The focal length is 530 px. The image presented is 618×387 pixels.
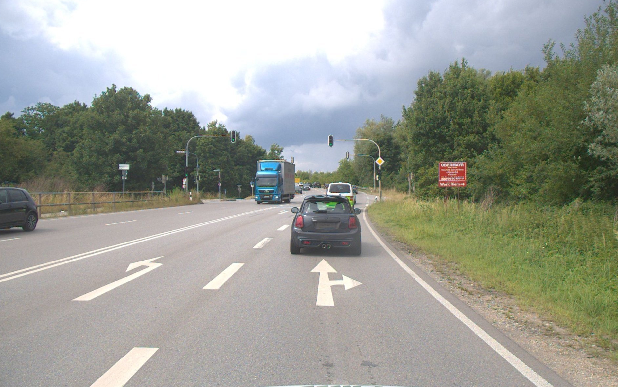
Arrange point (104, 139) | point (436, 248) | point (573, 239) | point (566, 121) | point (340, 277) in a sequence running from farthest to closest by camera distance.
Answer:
point (104, 139) → point (566, 121) → point (436, 248) → point (573, 239) → point (340, 277)

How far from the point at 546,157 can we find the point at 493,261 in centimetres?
1070

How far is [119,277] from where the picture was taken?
30.1ft

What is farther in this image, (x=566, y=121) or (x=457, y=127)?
(x=457, y=127)

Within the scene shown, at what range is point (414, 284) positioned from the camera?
886cm

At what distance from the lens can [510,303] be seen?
7456 millimetres

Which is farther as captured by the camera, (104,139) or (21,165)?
(104,139)

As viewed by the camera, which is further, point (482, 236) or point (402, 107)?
point (402, 107)

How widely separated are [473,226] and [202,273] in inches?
387

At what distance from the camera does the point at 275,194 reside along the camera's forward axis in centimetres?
4950

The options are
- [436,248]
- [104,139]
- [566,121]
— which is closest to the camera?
[436,248]

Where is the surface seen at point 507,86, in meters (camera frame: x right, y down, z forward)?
(16.43, -8.44, 43.54)

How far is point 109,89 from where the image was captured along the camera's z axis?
48461mm

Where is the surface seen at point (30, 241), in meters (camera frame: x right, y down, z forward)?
(-7.85, 1.28, 14.97)

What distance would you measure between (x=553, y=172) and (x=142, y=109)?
4027 cm

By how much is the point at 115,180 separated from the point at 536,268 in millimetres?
41652

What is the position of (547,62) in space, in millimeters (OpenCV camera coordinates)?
(8916, -4659, 19625)

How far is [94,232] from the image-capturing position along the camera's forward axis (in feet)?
60.2

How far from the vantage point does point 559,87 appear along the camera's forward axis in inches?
777

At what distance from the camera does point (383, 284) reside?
29.1 ft

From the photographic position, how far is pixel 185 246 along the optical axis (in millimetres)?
14088

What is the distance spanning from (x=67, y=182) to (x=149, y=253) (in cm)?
3203

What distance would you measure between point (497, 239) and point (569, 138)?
6709 mm
